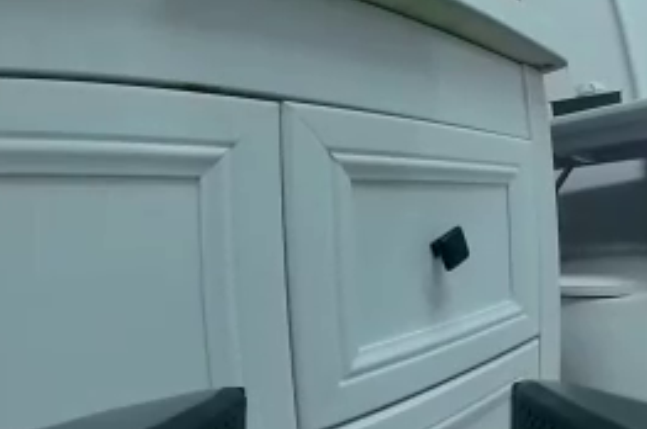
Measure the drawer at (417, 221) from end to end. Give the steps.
Real span: about 22.0 cm
Edges: (415, 120), (422, 389)
Apparent span = sqrt((422 - 415)^2 + (389 - 120)^2) = 269 px
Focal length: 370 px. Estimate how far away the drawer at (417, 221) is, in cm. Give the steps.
Distance from the camera = focal length * real span / apparent span = 370 * 22.0 / 269 = 30.3 cm
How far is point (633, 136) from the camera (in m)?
0.652
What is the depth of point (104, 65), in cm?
17.4
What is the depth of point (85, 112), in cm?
16.6
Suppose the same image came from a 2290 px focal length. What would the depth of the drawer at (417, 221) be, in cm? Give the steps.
Distance from the camera = focal length * real span / apparent span = 2290 * 22.0 / 269 = 187.3 cm
